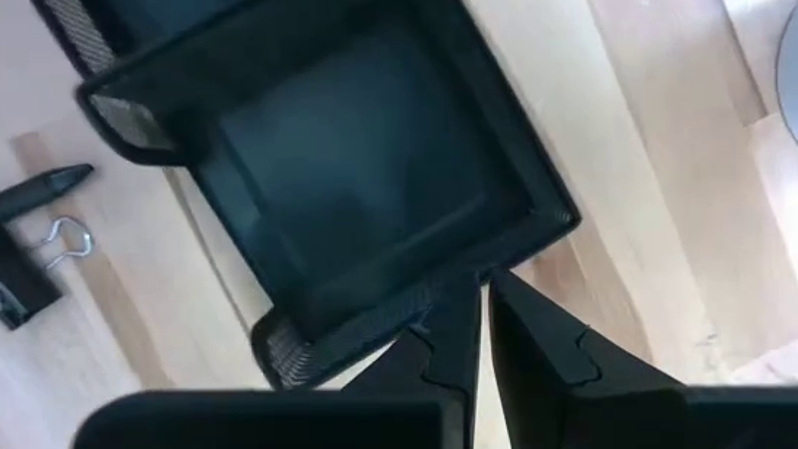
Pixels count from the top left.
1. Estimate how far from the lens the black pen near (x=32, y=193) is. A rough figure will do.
16 centimeters
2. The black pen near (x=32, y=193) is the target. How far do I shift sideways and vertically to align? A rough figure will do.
16 centimeters to the left, 0 centimeters up
